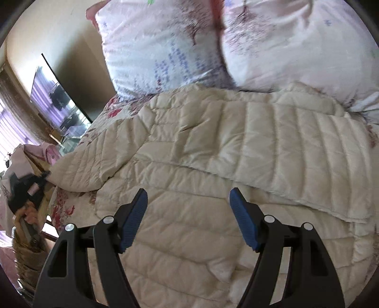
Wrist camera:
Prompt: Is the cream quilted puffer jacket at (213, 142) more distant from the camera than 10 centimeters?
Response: Yes

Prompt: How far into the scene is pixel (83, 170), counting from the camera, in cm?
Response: 30.2 centimeters

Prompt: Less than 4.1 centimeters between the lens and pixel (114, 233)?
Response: No

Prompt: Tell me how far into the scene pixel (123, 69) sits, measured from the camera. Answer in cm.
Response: 35.4 centimeters

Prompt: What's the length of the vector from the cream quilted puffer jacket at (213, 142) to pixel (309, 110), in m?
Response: 0.195 meters

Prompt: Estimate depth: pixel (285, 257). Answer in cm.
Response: 10.0 centimeters

